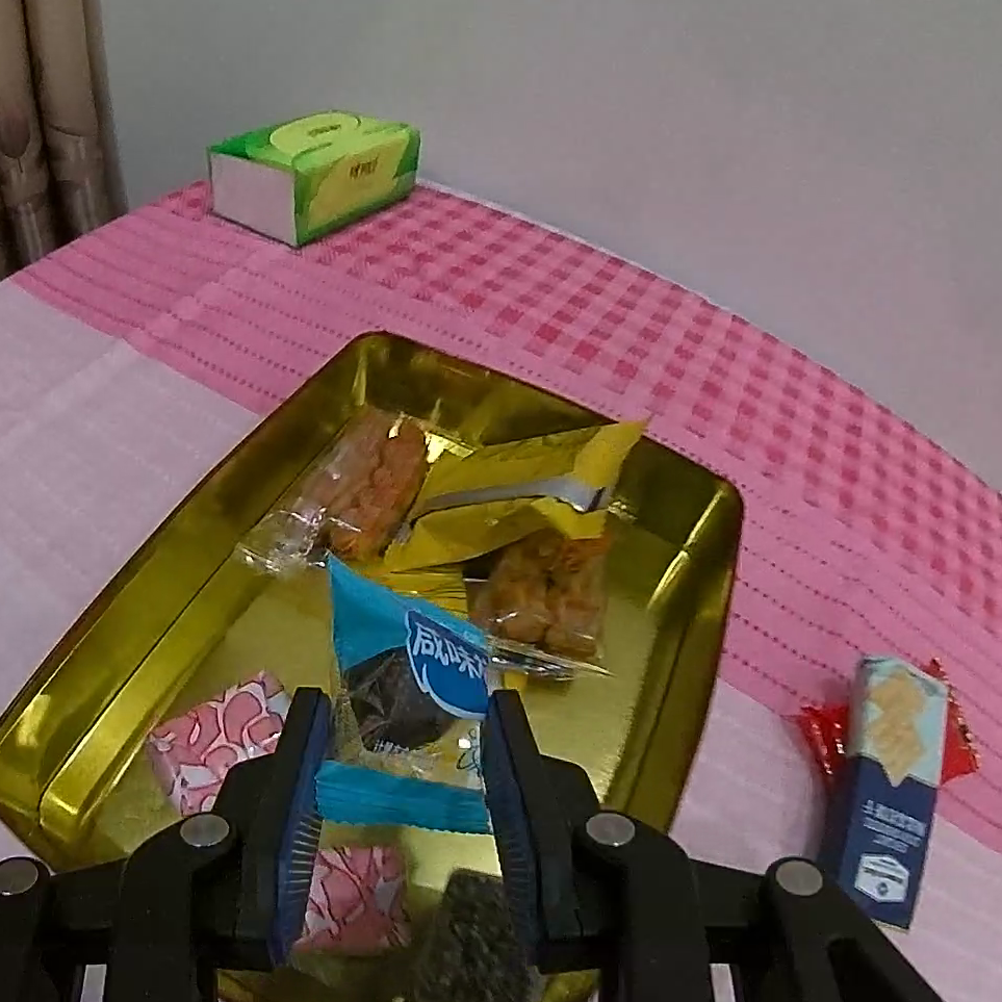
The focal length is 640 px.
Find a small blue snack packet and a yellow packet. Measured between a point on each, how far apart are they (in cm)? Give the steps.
Small blue snack packet: pixel (411, 671), depth ≈ 11.3 cm
Yellow packet: pixel (492, 497), depth ≈ 22.2 cm
Gap across the image ≈ 4.9 cm
Depth gap = 22.2 - 11.3 = 10.9 cm
Straight-line distance = √(gap across the image² + depth gap²) = √(4.9² + 10.9²) = 12.0 cm
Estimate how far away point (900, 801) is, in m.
0.176
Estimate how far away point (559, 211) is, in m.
0.446
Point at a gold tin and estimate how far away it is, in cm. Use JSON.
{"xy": [186, 624], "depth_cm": 22.1}
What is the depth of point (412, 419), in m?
0.284
